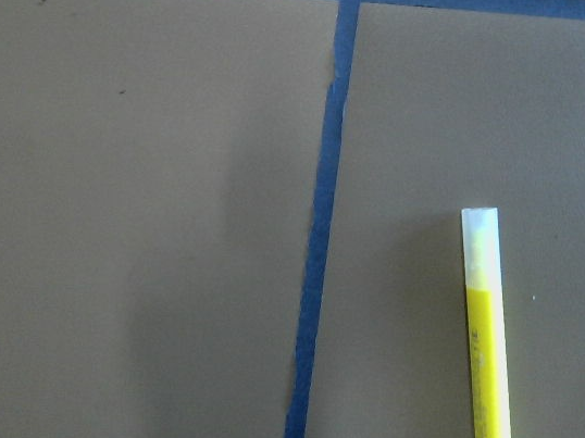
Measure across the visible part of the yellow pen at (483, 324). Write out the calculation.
Real span ≈ 1.6 cm
Edges: (468, 326), (504, 323)
Span in the image = √((504 − 468)² + (326 − 323)²) = 36 px
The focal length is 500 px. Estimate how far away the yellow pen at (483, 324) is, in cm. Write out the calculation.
Depth = focal length × real span ÷ span in the image = 500 × 1.6 ÷ 36 = 22.2 cm
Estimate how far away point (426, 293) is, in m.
0.240
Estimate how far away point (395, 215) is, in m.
0.242
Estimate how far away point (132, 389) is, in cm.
25.7
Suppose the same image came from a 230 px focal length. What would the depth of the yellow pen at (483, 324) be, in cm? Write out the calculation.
Depth = focal length × real span ÷ span in the image = 230 × 1.6 ÷ 36 = 10.2 cm
